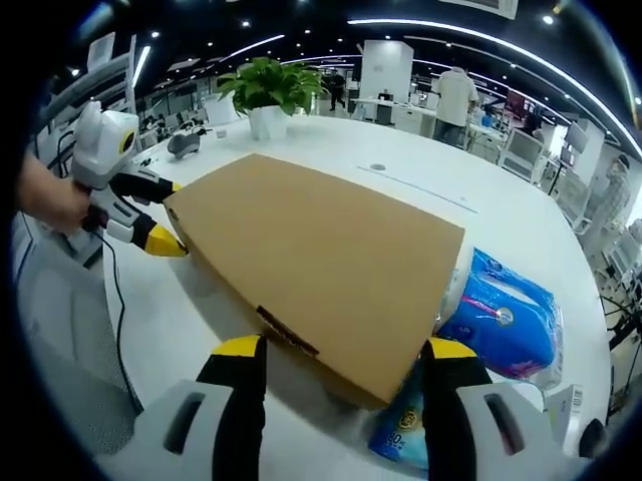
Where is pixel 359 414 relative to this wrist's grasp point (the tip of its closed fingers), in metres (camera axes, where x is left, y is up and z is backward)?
(-0.007, -0.082, -0.003)

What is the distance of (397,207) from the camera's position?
0.553 ft

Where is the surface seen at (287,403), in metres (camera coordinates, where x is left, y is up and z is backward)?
(0.041, -0.130, -0.135)

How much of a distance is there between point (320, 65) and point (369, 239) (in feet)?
23.916

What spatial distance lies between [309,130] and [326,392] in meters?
0.857

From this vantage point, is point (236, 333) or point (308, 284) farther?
point (236, 333)

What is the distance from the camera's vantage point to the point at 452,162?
594mm

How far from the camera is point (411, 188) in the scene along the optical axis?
40.9 cm

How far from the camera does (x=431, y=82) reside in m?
4.174

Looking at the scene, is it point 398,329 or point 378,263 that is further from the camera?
point 378,263

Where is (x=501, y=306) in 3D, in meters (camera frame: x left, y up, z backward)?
(-0.144, -0.054, -0.139)

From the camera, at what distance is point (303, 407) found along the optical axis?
0.438 feet

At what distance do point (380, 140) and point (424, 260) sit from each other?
2.258 feet

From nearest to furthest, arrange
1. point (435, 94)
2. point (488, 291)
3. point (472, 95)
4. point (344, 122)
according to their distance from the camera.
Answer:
point (488, 291), point (344, 122), point (472, 95), point (435, 94)

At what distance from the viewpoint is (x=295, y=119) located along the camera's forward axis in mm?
986

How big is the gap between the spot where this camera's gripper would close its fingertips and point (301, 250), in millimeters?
62

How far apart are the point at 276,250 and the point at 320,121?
100.7 cm

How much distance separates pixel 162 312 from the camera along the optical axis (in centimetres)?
17.8

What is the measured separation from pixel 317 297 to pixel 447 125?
8.932 ft

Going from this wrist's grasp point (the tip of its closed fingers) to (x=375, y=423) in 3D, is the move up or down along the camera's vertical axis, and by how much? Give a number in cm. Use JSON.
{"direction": "down", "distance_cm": 8.9}

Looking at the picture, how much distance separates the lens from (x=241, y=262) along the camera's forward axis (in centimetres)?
12.3

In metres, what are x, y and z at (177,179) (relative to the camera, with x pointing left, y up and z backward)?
(0.441, 0.180, -0.441)

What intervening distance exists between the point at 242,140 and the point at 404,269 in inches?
31.45

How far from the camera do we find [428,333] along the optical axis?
0.299 ft

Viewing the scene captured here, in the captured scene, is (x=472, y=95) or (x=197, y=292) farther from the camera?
(x=472, y=95)

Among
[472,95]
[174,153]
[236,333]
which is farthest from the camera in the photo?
[472,95]

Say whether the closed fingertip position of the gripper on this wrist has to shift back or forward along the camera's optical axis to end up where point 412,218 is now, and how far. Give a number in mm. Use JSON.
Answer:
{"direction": "forward", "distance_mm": 31}
